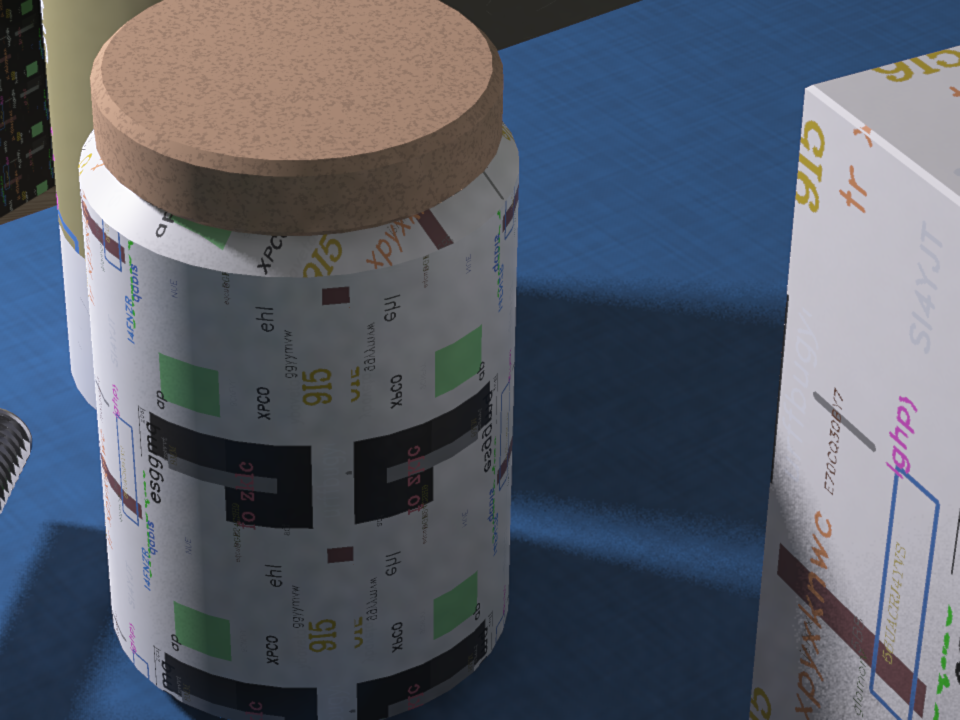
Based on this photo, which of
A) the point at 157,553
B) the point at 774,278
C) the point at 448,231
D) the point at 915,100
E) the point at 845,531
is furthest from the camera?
the point at 774,278

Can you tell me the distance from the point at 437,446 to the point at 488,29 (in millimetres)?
2172

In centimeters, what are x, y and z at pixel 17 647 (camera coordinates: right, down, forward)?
(-9.2, 5.7, 57.0)

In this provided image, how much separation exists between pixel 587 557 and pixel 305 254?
136mm

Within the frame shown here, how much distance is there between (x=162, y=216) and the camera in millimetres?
492

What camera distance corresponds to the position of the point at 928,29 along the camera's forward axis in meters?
0.80

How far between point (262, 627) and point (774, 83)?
0.29 m

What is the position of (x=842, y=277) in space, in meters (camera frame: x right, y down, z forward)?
(0.056, -0.013, 0.442)

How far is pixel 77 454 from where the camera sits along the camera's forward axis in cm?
62.4

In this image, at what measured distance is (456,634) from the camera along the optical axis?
546mm

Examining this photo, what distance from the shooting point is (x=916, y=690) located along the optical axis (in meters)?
0.46

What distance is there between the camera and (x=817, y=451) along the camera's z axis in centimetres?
46.3

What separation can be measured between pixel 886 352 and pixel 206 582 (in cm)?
15.1

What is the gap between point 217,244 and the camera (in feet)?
1.60

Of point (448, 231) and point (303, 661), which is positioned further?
point (303, 661)

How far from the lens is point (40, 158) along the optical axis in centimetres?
235.8

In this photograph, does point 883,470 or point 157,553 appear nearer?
point 883,470
